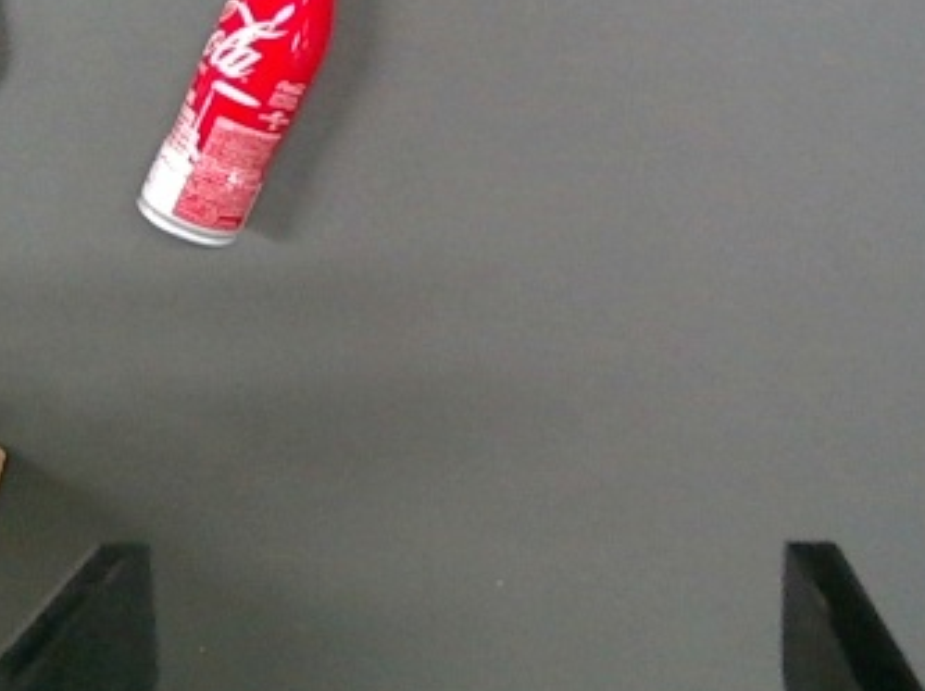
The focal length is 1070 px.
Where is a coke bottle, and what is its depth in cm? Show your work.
Location: (268, 48)
Edge pixels: (213, 37), (308, 82)
Span in pixels = √((308 − 213)² + (82 − 37)²) = 105 px
Physical span ≈ 4.8 cm
Depth = focal length × physical span ÷ span in pixels = 1070 × 4.8 ÷ 105 = 48.9 cm
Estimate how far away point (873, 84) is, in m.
0.548
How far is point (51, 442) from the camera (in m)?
0.594
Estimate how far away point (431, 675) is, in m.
0.619
